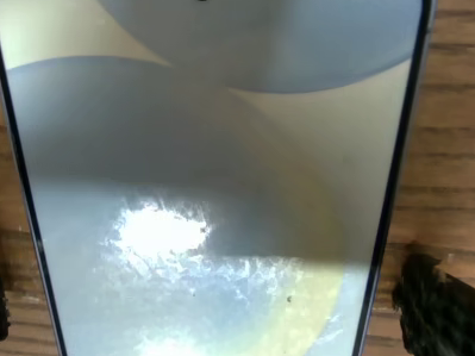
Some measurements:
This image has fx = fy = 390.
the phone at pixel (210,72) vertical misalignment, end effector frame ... 5 cm up
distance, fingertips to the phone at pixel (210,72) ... 5 cm
